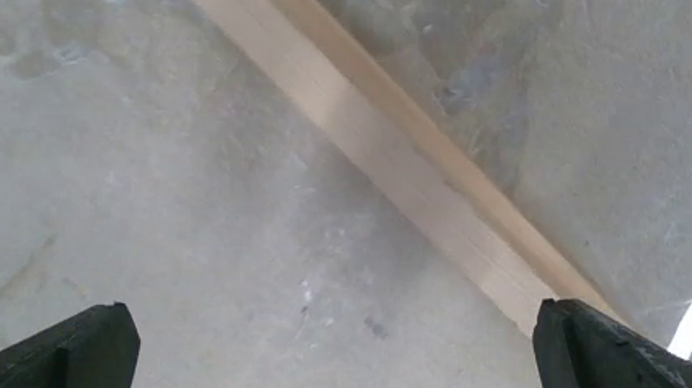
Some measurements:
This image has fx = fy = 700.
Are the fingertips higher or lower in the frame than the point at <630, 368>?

higher

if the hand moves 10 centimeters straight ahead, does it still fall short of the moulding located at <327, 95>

no

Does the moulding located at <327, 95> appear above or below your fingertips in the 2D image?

above

